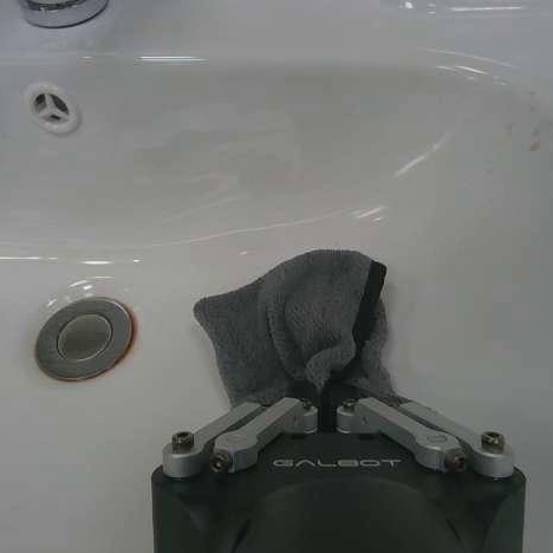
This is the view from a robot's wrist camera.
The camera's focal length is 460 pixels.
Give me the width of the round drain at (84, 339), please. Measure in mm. ~59 mm.
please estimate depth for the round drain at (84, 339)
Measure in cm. ~27.9 cm.
